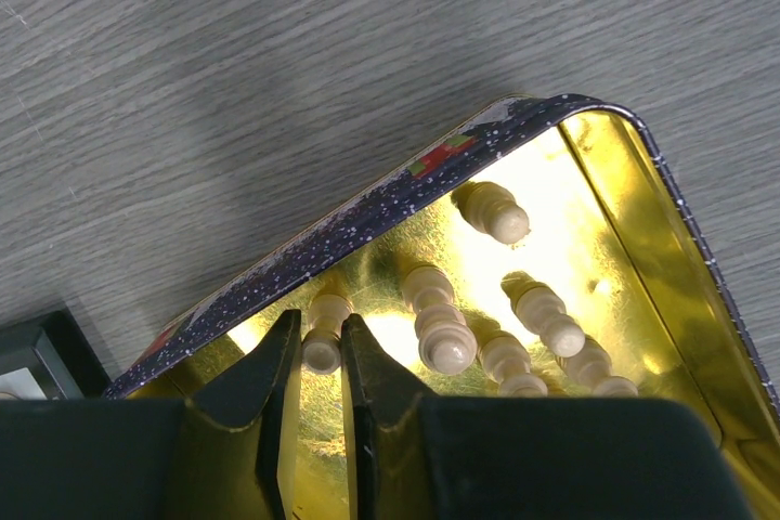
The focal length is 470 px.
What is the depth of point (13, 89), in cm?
15.7
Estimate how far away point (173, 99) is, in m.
0.156
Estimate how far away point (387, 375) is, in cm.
9.1
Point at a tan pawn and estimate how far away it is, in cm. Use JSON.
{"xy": [447, 346], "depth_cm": 12.1}
